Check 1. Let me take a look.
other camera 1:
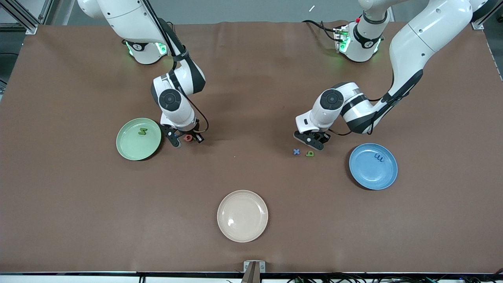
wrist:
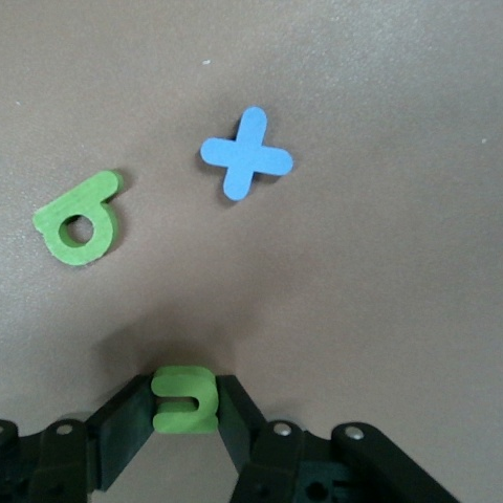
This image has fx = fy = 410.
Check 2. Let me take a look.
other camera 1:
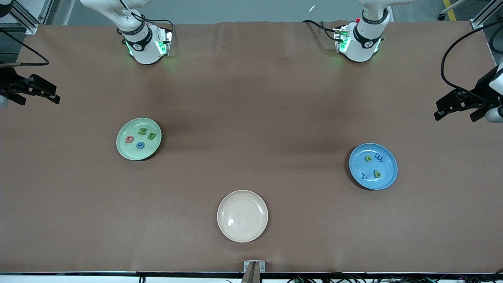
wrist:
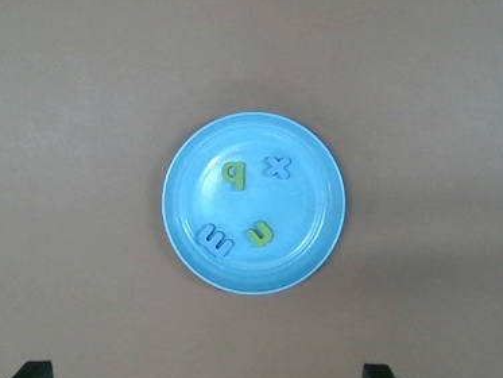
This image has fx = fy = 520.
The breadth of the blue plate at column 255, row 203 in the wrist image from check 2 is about 20.1 centimetres.
